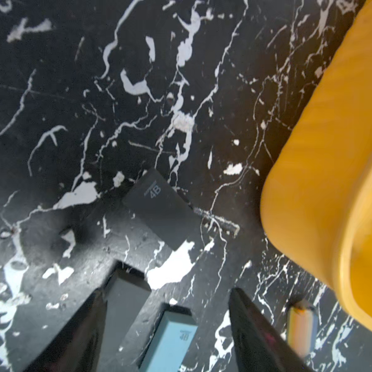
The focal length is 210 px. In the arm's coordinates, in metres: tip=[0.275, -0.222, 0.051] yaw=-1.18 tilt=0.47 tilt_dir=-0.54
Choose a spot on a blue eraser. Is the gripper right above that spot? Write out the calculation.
Blue eraser: pixel (170, 338)
Going straight down, the gripper lands at: (145, 255)
Gap right in the image ≈ 0.013 m
Gap up in the image ≈ -0.055 m
Image right, in the arm's axes = (cos(yaw), sin(yaw)) = (cos(-1.18), sin(-1.18)) = (0.381, -0.925)
Image up, in the arm's axes = (-sin(yaw), cos(yaw)) = (0.925, 0.381)
Move = gap right × image right + gap up × image up = 0.013 × (0.381, -0.925) + (-0.055) × (0.925, 0.381) = (-0.046, -0.033) m
New position = tip + move = (0.275, -0.222) + (-0.046, -0.033) = (0.229, -0.255) m
Length of the move = √((-0.046)² + (-0.033)²) = 0.057 m
Lined up (within 0.02 m)? 0.057 ≥ 0.02, so no
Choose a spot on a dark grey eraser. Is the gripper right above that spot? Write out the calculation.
Dark grey eraser: pixel (125, 299)
Going straight down, the gripper lands at: (145, 255)
Gap right in the image ≈ -0.016 m
Gap up in the image ≈ -0.020 m
Image right, in the arm's axes = (cos(yaw), sin(yaw)) = (cos(-1.18), sin(-1.18)) = (0.381, -0.925)
Image up, in the arm's axes = (-sin(yaw), cos(yaw)) = (0.925, 0.381)
Move = gap right × image right + gap up × image up = -0.016 × (0.381, -0.925) + (-0.020) × (0.925, 0.381) = (-0.025, 0.007) m
New position = tip + move = (0.275, -0.222) + (-0.025, 0.007) = (0.250, -0.215) m
Length of the move = √((-0.025)² + 0.007²) = 0.026 m
Lined up (within 0.02 m)? 0.026 ≥ 0.02, so no
